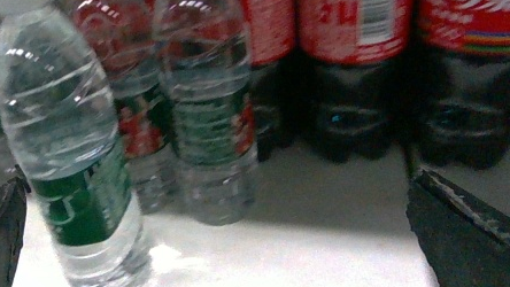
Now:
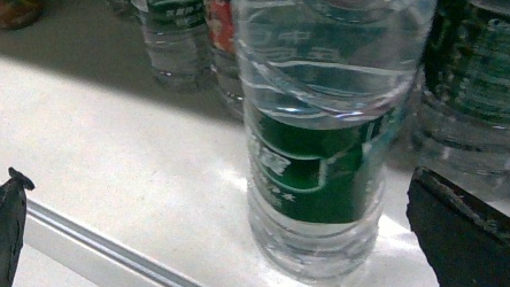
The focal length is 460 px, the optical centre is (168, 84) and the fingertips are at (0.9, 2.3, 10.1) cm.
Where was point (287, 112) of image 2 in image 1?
[44, 174]
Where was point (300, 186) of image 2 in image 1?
[61, 219]
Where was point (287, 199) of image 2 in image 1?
[60, 231]
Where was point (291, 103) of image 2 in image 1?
[46, 170]
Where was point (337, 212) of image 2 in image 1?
[92, 234]
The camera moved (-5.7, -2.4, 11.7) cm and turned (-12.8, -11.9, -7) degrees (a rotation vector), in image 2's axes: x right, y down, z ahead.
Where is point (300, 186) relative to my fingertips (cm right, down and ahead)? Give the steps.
Same point in image 1: (61, 219)
Lens distortion: small
Corrected for the turn = (61, 219) rotated by (12.8, 11.9, 7) degrees = (152, 103)
Parallax in x = 152 - 300 = -148 px
Pixels from centre = 152 - 168 = -16 px
Depth = (focal length * move right - pixels from centre * move ahead) / parallax = (460 * (-5.7) - (-16) * 11.7) / (-148) = (-2622 - (-187.2)) / (-148) = -2434.8 / (-148) = 16.5 cm
Right of the camera = (x - centre x) * depth / focal length = (300 - 168) * 16.5 / 460 = 4.7 cm
Down from the camera = (y - centre y) * depth / focal length = (186 - 84) * 16.5 / 460 = 3.7 cm
From the fingertips = (right, down, depth) - fingertips = (4.7, 3.7, 16.5) - (0.9, 2.3, 10.1) = (3.8, 1.4, 6.4) cm
Would closing now pinch that exact spot? no
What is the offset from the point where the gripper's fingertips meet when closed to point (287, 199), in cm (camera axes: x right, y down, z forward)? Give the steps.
Same point in image 1: (60, 231)
Lens distortion: small
Corrected for the turn = (60, 231) rotated by (12.8, 11.9, 7) degrees = (150, 114)
Parallax in x = 150 - 287 = -137 px
Pixels from centre = 150 - 168 = -18 px
Depth = (focal length * move right - pixels from centre * move ahead) / parallax = (460 * (-5.7) - (-18) * 11.7) / (-137) = (-2622 - (-210.6)) / (-137) = -2411.4 / (-137) = 17.6 cm
Right of the camera = (x - centre x) * depth / focal length = (287 - 168) * 17.6 / 460 = 4.6 cm
Down from the camera = (y - centre y) * depth / focal length = (199 - 84) * 17.6 / 460 = 4.4 cm
From the fingertips = (right, down, depth) - fingertips = (4.6, 4.4, 17.6) - (0.9, 2.3, 10.1) = (3.7, 2.1, 7.5) cm
Would closing now pinch that exact spot? no
